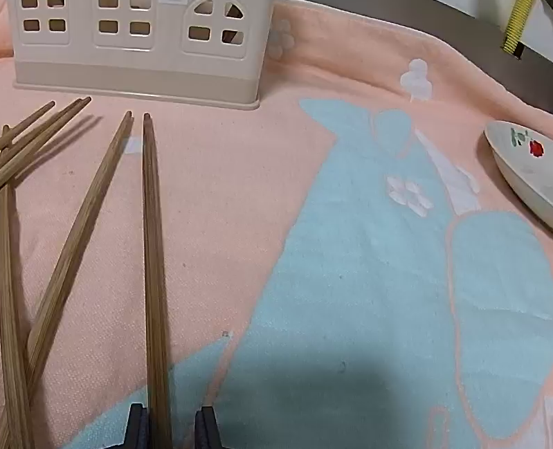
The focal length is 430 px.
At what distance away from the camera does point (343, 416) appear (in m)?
0.133

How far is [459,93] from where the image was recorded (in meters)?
0.403

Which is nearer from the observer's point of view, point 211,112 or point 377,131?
point 211,112

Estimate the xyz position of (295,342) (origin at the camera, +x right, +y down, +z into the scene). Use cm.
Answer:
(0.8, 4.3, 15.3)

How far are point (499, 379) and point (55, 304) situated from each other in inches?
7.47

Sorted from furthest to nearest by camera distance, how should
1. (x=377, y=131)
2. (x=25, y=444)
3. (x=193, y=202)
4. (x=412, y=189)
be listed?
(x=377, y=131) → (x=412, y=189) → (x=193, y=202) → (x=25, y=444)

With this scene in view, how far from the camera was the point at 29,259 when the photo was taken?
15.0 cm

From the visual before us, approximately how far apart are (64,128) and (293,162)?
0.460ft

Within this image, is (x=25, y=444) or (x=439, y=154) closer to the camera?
(x=25, y=444)

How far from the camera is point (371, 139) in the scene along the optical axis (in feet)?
1.046

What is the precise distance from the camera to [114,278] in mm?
154

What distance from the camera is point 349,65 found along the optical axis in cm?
39.6

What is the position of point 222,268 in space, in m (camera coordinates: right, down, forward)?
(-0.022, 0.018, 0.173)

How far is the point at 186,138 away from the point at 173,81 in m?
0.062

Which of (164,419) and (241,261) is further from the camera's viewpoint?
(241,261)

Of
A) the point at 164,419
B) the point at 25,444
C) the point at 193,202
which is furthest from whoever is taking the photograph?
the point at 193,202

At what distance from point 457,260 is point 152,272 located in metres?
0.165

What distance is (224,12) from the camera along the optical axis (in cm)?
26.0

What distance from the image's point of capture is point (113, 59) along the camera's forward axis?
0.271 m

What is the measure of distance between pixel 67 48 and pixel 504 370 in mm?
329

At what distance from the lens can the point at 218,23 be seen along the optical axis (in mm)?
264

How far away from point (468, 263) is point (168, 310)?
169mm

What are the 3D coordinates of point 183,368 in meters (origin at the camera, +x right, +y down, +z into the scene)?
(-0.030, 0.047, 0.132)
